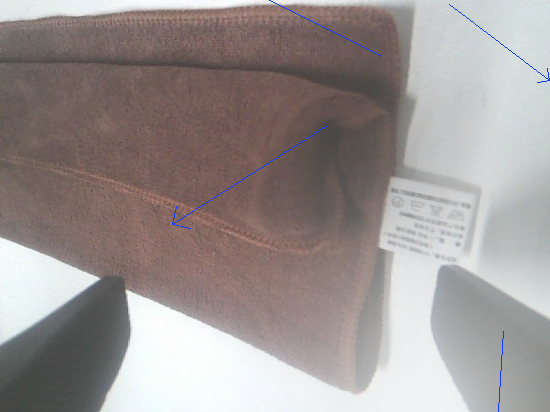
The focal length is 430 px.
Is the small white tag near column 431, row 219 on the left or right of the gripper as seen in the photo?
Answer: right
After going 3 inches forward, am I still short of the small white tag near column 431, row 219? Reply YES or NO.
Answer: NO
